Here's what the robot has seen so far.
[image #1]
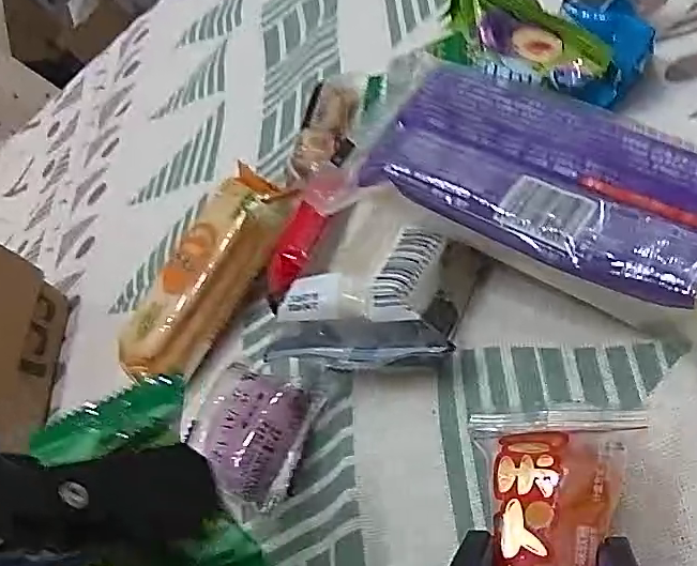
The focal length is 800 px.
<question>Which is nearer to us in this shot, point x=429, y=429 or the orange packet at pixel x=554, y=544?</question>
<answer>I'd say the orange packet at pixel x=554, y=544.</answer>
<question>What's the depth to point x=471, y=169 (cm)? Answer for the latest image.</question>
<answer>Around 20.4 centimeters.</answer>
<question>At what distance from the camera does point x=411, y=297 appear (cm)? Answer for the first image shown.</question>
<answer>Depth: 21.9 centimeters.</answer>
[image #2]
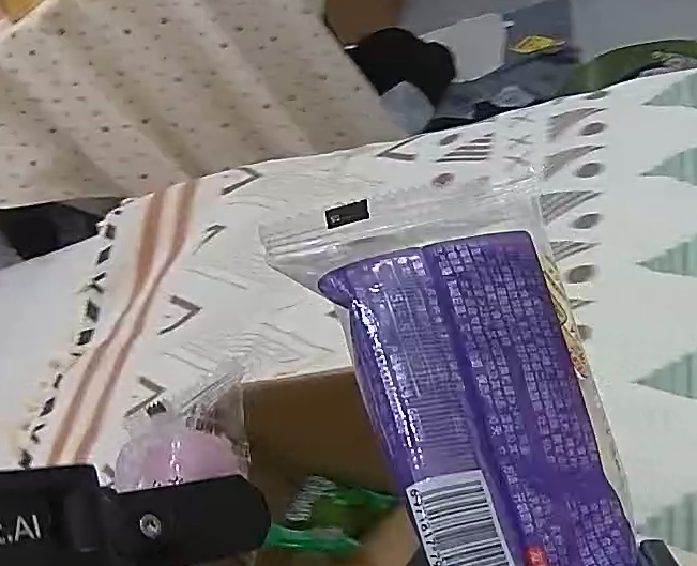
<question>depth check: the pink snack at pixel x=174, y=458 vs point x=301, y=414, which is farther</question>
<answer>It would be point x=301, y=414.</answer>
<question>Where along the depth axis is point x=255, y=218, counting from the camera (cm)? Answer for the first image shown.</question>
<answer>Approximately 30.6 centimeters.</answer>
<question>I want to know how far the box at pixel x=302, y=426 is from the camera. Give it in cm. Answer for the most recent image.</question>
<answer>Somewhere near 37.6 centimeters.</answer>
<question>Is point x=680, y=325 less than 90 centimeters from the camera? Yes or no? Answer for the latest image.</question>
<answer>Yes</answer>
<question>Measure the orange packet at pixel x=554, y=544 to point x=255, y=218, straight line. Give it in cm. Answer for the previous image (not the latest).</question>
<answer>21.0 centimeters or so.</answer>
